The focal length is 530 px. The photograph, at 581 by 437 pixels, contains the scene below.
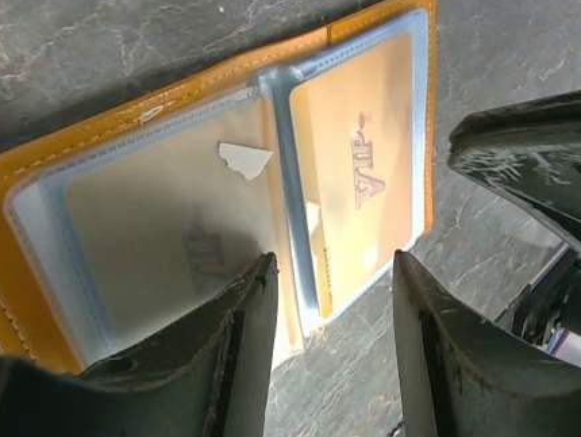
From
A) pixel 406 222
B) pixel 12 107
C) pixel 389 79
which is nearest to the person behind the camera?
pixel 12 107

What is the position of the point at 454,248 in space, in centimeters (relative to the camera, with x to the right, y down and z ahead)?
(8.7, 1.6, 27.3)

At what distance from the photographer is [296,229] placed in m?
0.157

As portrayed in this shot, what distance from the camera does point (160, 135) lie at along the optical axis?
0.119 meters

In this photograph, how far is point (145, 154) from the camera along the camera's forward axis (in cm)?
11.8

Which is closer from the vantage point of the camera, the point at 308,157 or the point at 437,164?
the point at 308,157

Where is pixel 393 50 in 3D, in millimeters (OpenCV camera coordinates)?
(32, -53, 162)

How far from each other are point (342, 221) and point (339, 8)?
0.065 meters

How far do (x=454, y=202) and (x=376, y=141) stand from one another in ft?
0.331

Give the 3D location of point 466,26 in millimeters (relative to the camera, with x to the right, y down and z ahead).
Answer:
(72, -78, 207)

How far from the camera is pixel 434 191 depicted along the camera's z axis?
234 millimetres

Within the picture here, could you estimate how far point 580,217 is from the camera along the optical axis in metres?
0.164

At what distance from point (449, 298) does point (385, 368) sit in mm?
165

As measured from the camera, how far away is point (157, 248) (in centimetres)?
12.7

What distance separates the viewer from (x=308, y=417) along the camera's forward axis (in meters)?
0.222

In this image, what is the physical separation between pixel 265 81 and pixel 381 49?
0.147ft

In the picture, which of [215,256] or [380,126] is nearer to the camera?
[215,256]

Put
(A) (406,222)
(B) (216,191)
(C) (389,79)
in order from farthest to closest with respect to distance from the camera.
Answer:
(A) (406,222)
(C) (389,79)
(B) (216,191)

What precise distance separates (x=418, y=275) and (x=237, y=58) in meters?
0.068

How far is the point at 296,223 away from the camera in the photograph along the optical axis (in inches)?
6.16

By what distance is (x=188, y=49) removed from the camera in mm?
123

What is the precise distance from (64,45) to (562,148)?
0.415 feet

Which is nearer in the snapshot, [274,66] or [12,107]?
[12,107]
